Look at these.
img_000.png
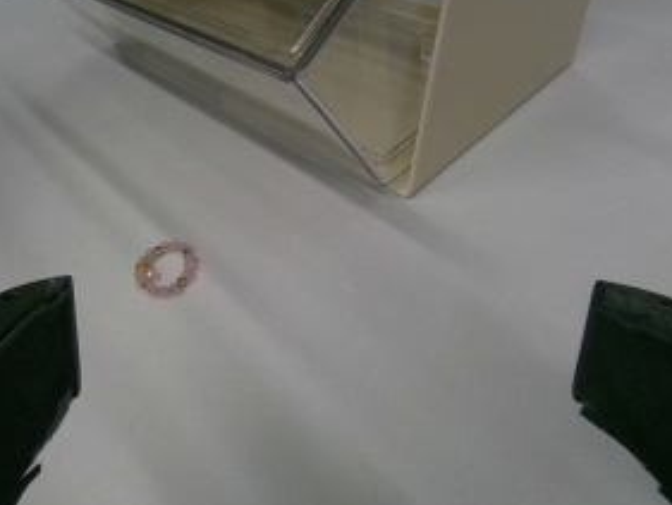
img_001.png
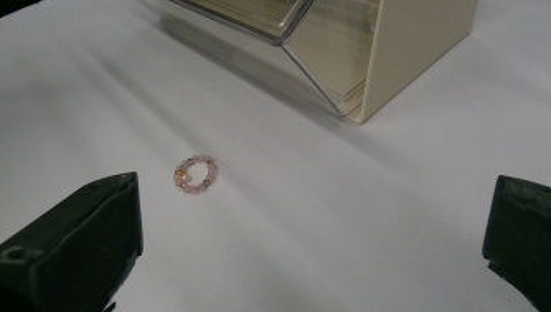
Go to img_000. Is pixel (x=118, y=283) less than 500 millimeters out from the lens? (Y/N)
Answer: Y
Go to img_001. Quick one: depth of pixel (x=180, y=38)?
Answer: roughly 338 millimeters
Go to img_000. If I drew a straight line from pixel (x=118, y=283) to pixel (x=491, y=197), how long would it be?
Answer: roughly 159 millimeters
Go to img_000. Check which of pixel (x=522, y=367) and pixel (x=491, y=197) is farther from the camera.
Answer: pixel (x=491, y=197)
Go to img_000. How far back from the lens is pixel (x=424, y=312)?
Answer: roughly 189 millimeters
